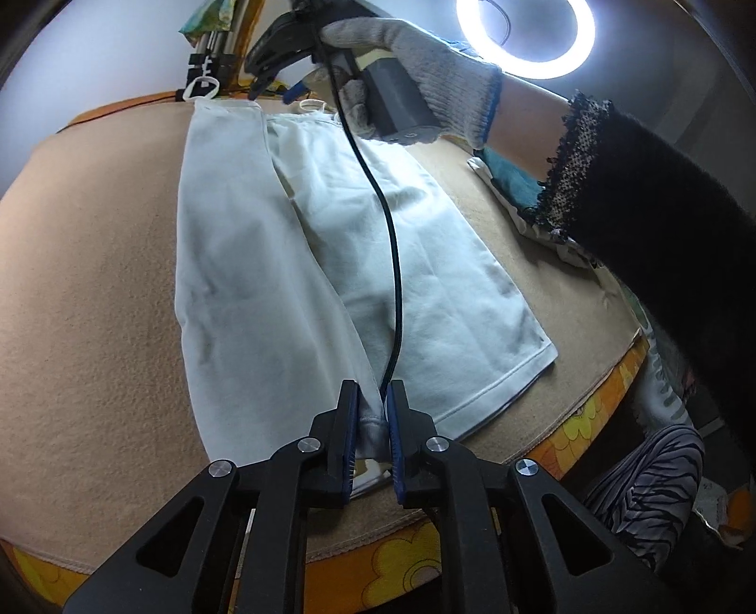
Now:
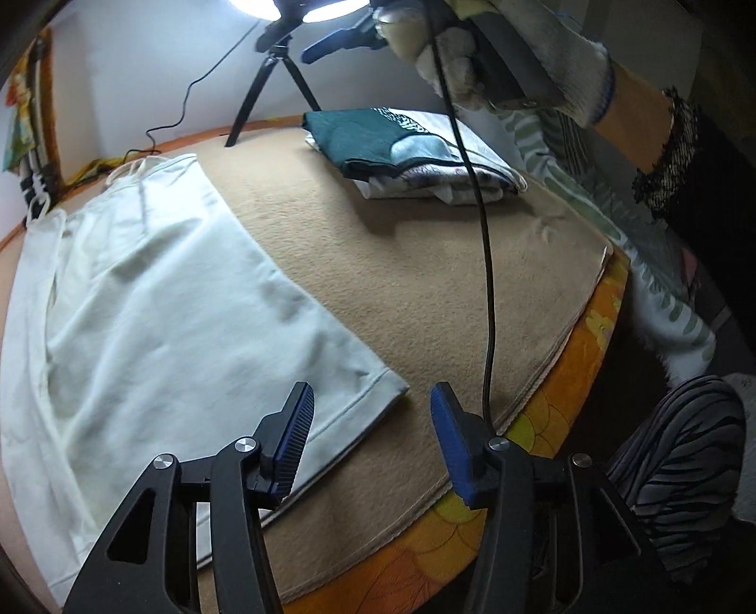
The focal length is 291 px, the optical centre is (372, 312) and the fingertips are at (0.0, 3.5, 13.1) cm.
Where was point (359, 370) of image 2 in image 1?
[541, 337]
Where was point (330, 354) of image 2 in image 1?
[528, 323]
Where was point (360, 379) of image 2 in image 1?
[540, 342]
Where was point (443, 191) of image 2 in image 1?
[563, 250]
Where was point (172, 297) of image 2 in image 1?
[433, 244]
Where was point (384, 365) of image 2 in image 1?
[549, 339]
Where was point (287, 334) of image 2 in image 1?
[507, 303]
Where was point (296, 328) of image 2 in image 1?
[510, 301]
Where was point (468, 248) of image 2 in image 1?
[570, 293]
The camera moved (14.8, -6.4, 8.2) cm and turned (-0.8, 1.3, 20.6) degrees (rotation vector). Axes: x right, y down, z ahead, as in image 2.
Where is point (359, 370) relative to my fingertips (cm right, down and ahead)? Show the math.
In image 1: (541, 337)
Lens distortion: too large to triangulate
Depth ≈ 14.8 cm
Right of the camera = (x − centre x) × depth / focal length = (359 − 372) × 14.8 / 291 = -0.7 cm
Down from the camera = (y − centre y) × depth / focal length = (370 − 312) × 14.8 / 291 = 2.9 cm
Offset = (right, down, depth) − fingertips = (-0.7, 2.9, 14.8) − (0.0, 3.5, 13.1) = (-0.7, -0.6, 1.7) cm
Would the fingertips close on that exact spot? no
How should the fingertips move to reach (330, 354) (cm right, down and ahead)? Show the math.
In image 1: (528, 323)
Lens distortion: too large to triangulate
Depth ≈ 15.1 cm
Right of the camera = (x − centre x) × depth / focal length = (330 − 372) × 15.1 / 291 = -2.2 cm
Down from the camera = (y − centre y) × depth / focal length = (354 − 312) × 15.1 / 291 = 2.2 cm
Offset = (right, down, depth) − fingertips = (-2.2, 2.2, 15.1) − (0.0, 3.5, 13.1) = (-2.2, -1.3, 2.0) cm
Would the fingertips close on that exact spot? no
